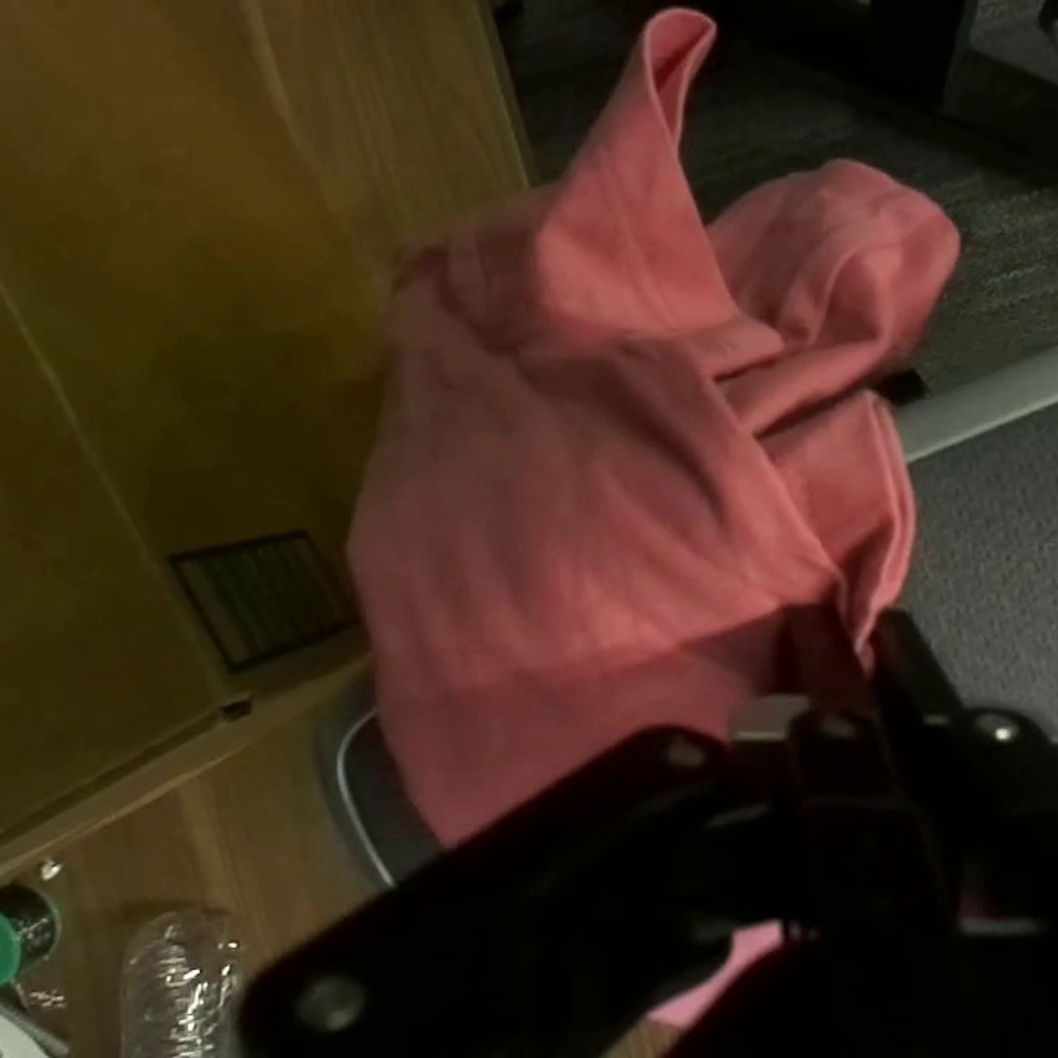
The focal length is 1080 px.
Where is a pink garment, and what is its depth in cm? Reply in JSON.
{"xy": [638, 487], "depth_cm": 16.6}
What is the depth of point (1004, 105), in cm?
113.3
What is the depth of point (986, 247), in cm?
123.6
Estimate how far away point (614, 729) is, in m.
0.171
